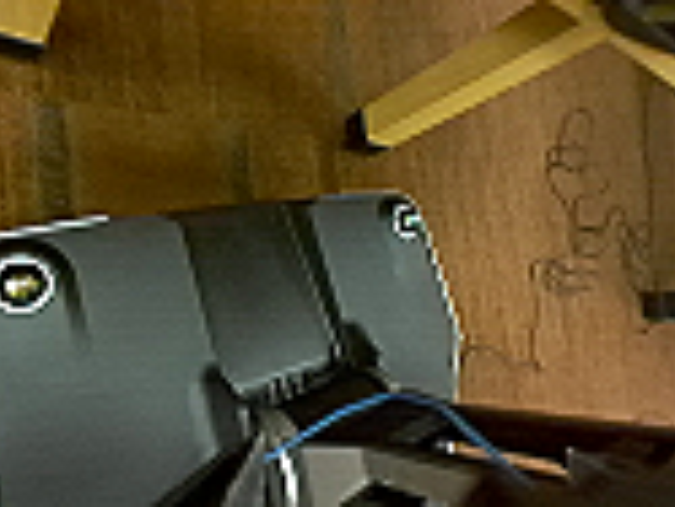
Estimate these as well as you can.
<question>Distance of the wooden floor at (191, 121) from the lens, in inches? Reply in plain English.</question>
<answer>The image puts the wooden floor at (191, 121) at a depth of 35.0 inches.</answer>
<question>Distance of point (24, 310) from the lens, in inches? Reply in plain English.</question>
<answer>The image puts point (24, 310) at a depth of 18.1 inches.</answer>
<question>Distance of point (56, 83) from the lens, in inches? Reply in plain English.</question>
<answer>The image puts point (56, 83) at a depth of 29.9 inches.</answer>
<question>Distance of point (558, 337) from the lens, in inches? Reply in plain English.</question>
<answer>The image puts point (558, 337) at a depth of 59.1 inches.</answer>
<question>Distance of point (380, 35) from the lens, in inches? Reply in plain English.</question>
<answer>The image puts point (380, 35) at a depth of 47.9 inches.</answer>
<question>Distance of point (440, 110) from the lens, in inches? Reply in plain English.</question>
<answer>The image puts point (440, 110) at a depth of 37.3 inches.</answer>
<question>So how far away from us is point (321, 358) in this picture, in inches? Reply in plain English.</question>
<answer>The range from the camera to point (321, 358) is 25.7 inches.</answer>
<question>what depth is point (548, 353) at
In inches, please. Reply in plain English.</question>
<answer>Measured from the camera, point (548, 353) is 57.4 inches away.</answer>
